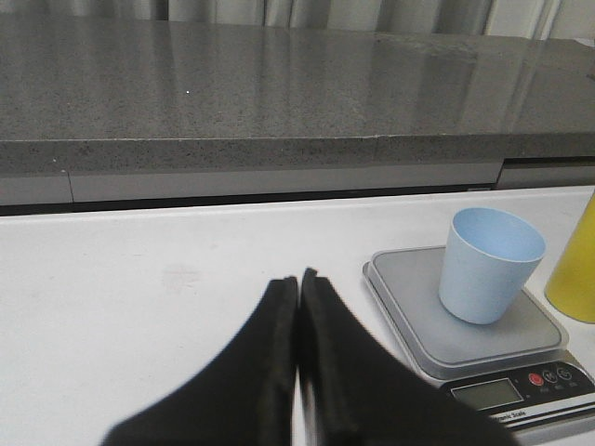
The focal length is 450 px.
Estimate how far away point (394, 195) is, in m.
0.664
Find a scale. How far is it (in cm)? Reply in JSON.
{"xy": [511, 369], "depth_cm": 38.4}
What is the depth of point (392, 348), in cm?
41.6
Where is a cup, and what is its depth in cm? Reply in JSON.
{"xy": [482, 281], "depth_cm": 37.2}
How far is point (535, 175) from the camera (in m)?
0.703
